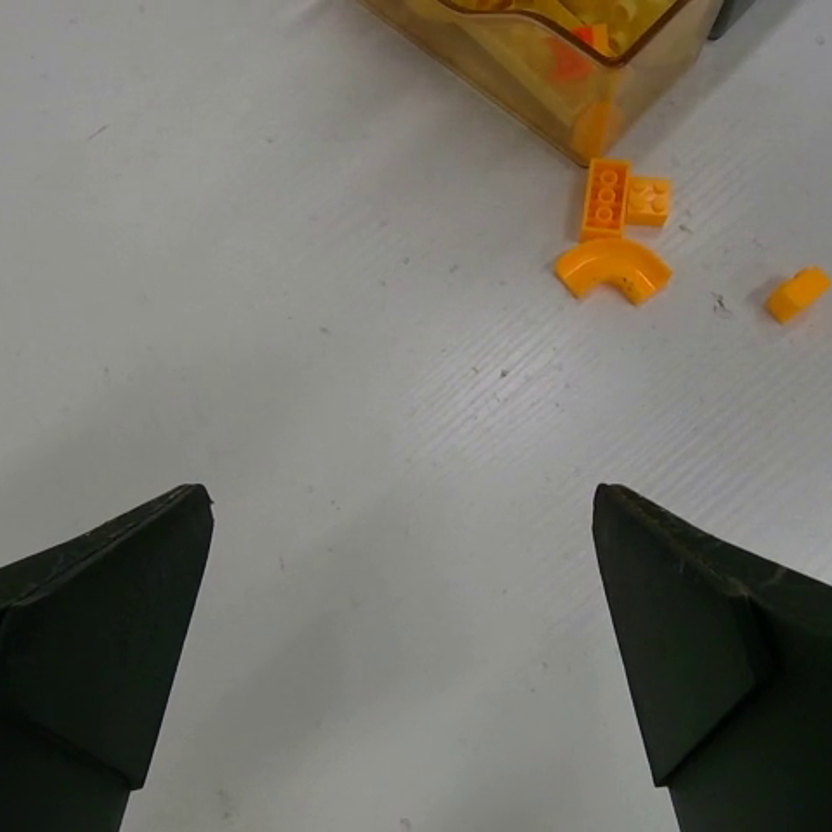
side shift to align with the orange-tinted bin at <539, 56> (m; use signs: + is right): 0.048
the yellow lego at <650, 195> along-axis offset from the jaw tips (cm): 15.5
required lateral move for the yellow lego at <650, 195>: right
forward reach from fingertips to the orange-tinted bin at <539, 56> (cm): 17.1
